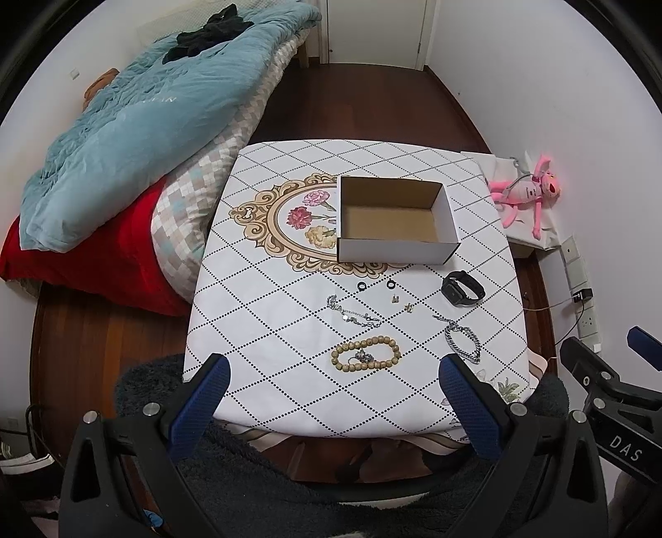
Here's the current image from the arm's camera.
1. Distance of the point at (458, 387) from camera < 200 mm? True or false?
true
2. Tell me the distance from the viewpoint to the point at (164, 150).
roughly 375 mm
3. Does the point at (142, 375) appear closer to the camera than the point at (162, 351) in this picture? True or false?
true
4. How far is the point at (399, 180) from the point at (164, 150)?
roughly 452 mm
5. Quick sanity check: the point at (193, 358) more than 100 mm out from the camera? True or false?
true
